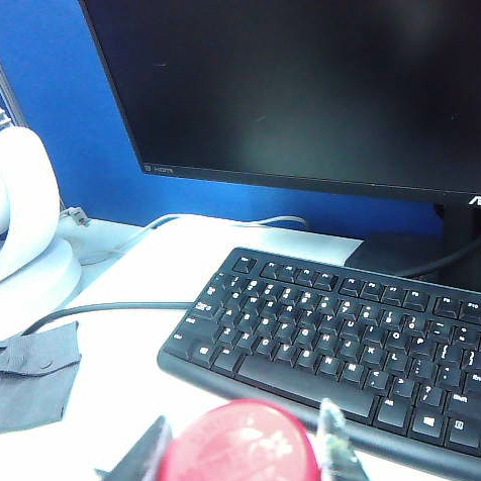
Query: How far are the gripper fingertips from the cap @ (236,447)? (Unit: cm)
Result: 0.8 centimetres
